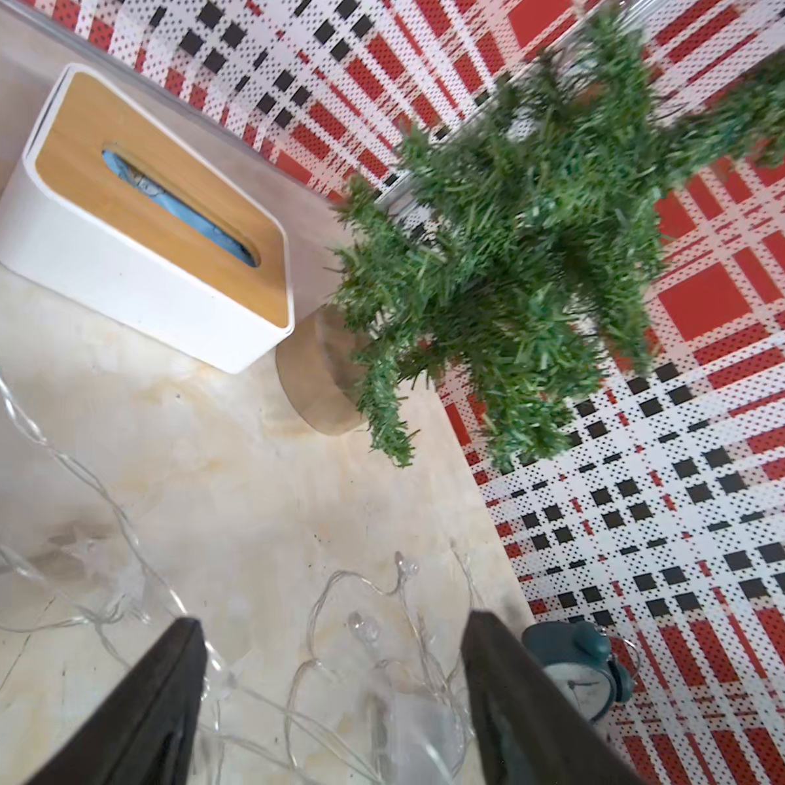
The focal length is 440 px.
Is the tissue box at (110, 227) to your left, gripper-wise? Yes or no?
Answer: yes
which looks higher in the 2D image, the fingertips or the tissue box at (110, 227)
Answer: the tissue box at (110, 227)
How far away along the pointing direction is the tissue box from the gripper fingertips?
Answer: 18.4cm
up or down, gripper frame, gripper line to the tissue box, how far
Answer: up: 5.3cm
